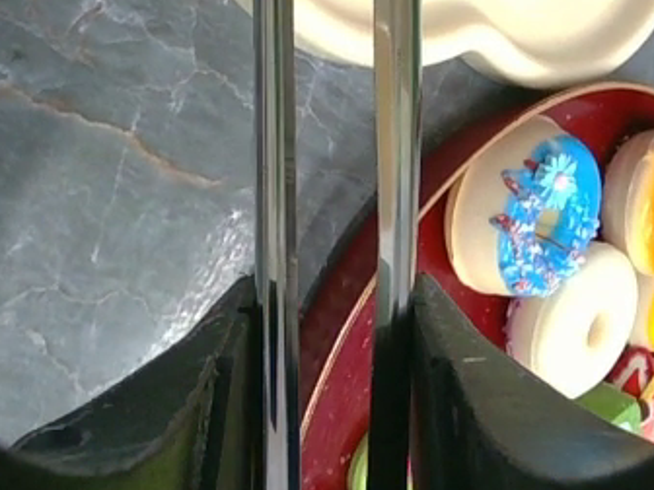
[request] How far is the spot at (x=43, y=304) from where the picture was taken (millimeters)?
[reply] 204
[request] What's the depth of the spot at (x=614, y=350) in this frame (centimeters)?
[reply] 33.6
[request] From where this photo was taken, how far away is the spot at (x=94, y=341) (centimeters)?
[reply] 21.6
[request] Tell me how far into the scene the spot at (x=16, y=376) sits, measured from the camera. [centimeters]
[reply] 20.5
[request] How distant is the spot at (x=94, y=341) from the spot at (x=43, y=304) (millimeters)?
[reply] 19
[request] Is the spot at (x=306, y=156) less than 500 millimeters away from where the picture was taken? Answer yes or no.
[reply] yes
